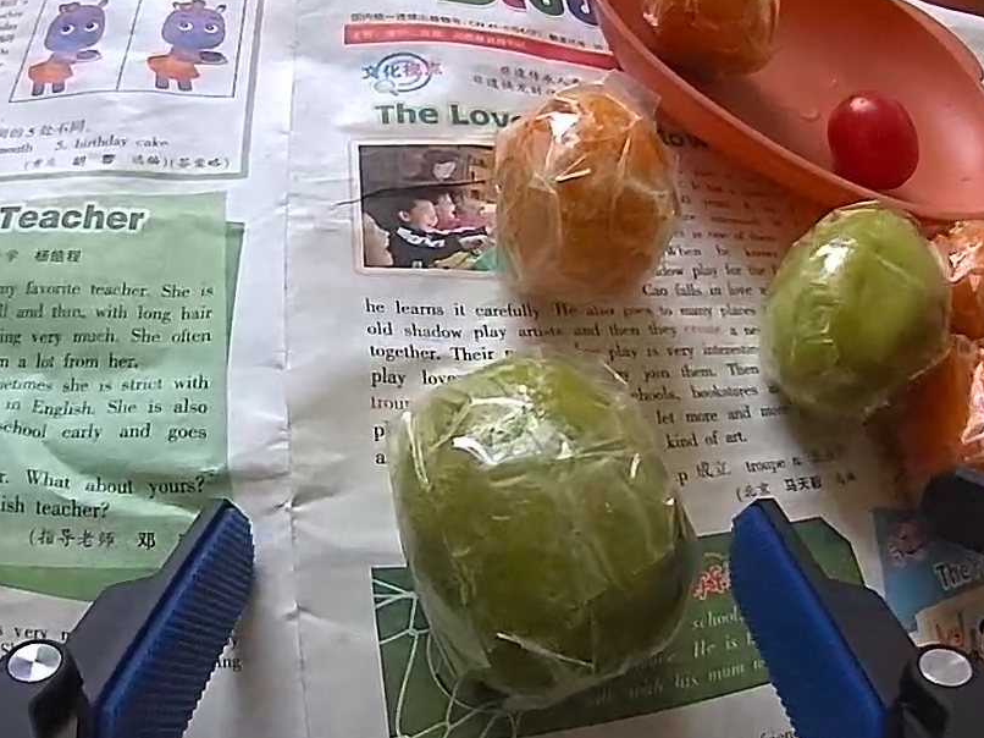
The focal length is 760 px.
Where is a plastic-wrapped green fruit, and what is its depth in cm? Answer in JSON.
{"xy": [545, 534], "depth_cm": 9.8}
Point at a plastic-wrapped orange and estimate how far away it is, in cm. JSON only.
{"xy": [585, 181], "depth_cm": 13.4}
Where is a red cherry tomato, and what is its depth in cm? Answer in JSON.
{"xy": [869, 131], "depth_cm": 18.9}
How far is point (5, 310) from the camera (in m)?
0.131
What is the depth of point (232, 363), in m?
0.138
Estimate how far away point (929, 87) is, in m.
0.230
